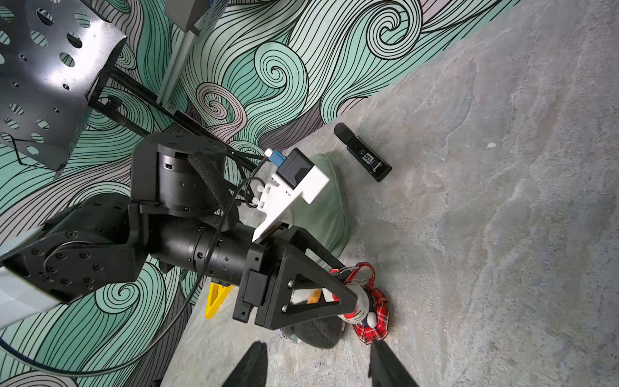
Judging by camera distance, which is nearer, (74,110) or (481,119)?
(481,119)

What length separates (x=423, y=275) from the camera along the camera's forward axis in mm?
250

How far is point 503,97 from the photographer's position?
27.2 cm

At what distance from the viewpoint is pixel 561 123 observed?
220 mm

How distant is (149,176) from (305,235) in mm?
140

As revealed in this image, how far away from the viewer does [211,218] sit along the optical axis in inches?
7.65

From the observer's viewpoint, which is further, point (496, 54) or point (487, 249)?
point (496, 54)

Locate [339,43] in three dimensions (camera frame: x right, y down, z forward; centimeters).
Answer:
(5.7, -31.4, 49.6)

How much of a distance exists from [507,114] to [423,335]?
25.8 cm

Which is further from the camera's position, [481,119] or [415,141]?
[415,141]

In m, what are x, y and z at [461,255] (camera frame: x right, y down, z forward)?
(0.156, 0.064, 0.232)

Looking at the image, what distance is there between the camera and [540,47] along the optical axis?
26.7 cm

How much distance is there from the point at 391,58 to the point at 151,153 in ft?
1.589

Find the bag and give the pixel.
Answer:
(327, 201)

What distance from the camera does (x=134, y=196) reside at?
0.579ft

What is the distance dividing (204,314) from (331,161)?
0.528 m

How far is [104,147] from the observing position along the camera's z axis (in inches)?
23.75

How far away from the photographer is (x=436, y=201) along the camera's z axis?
27.6cm

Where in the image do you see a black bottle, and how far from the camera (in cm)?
[363,157], 37.7 cm
